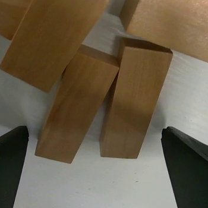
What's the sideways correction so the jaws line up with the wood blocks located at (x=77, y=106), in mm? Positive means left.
9

